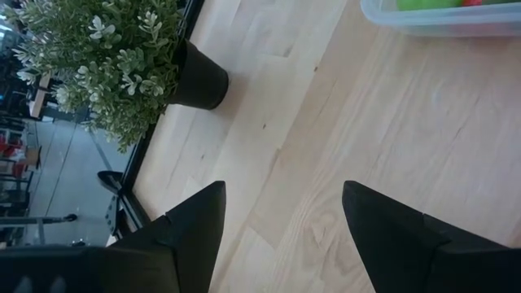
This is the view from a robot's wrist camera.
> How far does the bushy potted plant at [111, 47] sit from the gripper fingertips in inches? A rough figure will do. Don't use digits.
nine inches
